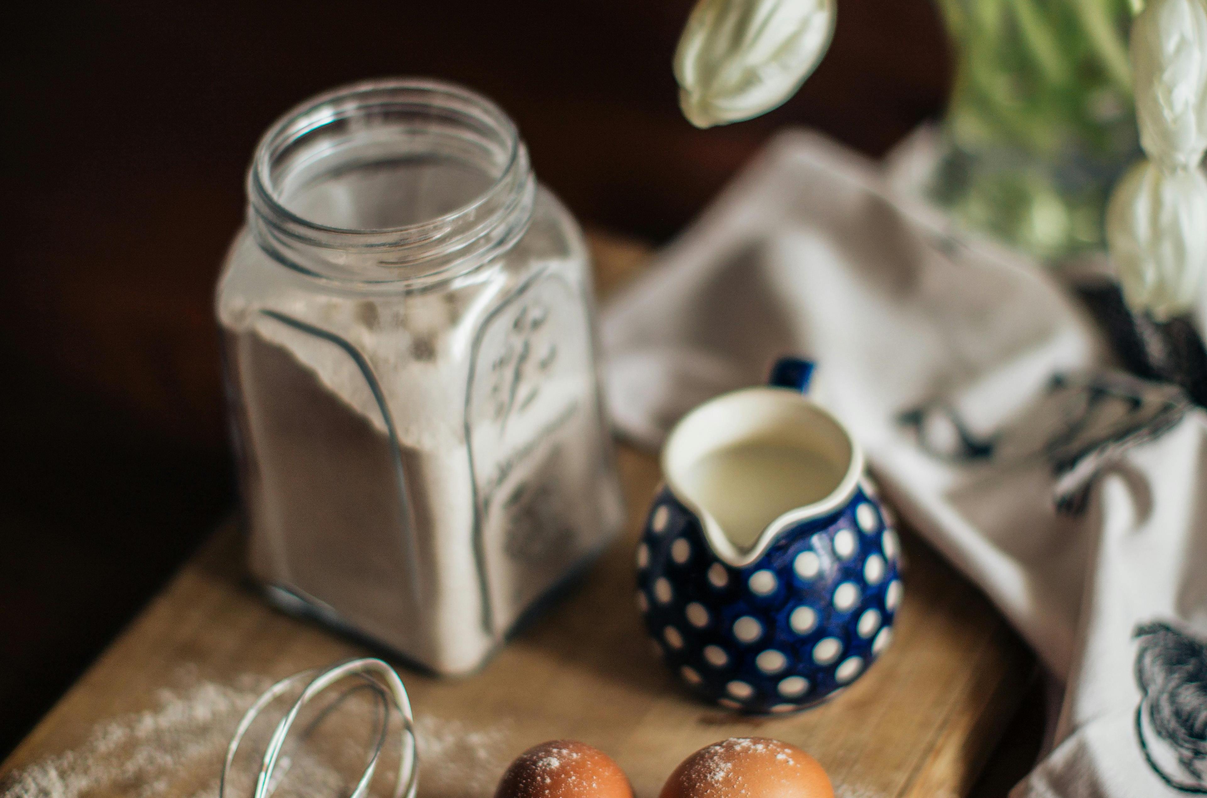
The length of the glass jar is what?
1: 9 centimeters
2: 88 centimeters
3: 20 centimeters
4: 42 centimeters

3: 20 centimeters

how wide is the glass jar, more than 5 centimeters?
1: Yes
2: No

1: Yes

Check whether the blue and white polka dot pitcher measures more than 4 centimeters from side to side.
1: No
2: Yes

2: Yes

